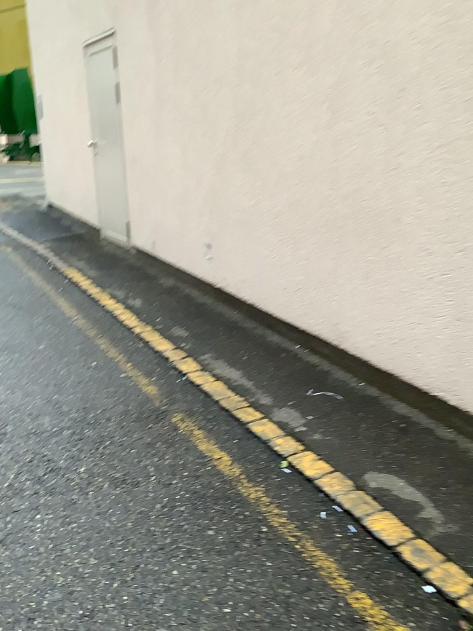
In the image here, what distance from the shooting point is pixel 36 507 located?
252 centimetres

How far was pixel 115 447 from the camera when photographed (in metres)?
3.00

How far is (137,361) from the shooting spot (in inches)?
159

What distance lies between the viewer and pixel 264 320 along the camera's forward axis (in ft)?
14.9

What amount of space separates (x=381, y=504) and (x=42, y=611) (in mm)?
1232

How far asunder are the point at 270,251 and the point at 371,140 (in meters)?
1.20

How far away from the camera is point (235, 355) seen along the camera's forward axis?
13.2 feet

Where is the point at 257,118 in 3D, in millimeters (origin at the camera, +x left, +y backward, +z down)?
(-133, -4166, -1227)

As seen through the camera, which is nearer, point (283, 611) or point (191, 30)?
point (283, 611)

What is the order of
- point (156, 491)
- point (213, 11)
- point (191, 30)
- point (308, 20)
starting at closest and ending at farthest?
point (156, 491) < point (308, 20) < point (213, 11) < point (191, 30)

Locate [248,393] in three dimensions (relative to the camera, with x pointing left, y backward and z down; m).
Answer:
(-0.06, -3.50, 0.41)

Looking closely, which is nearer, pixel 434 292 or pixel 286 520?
pixel 286 520

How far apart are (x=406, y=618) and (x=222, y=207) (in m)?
3.29

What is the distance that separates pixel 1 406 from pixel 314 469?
1.64 meters

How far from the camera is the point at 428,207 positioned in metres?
2.93

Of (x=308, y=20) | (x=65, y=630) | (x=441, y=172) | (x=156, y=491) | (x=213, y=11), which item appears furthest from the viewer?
(x=213, y=11)

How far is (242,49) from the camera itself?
4222mm

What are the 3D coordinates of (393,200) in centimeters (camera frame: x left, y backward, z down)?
(-74, -313, -54)

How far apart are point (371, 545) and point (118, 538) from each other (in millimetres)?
870

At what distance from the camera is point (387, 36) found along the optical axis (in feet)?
9.83

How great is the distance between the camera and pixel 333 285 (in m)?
3.69

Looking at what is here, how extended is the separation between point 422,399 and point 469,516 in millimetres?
867
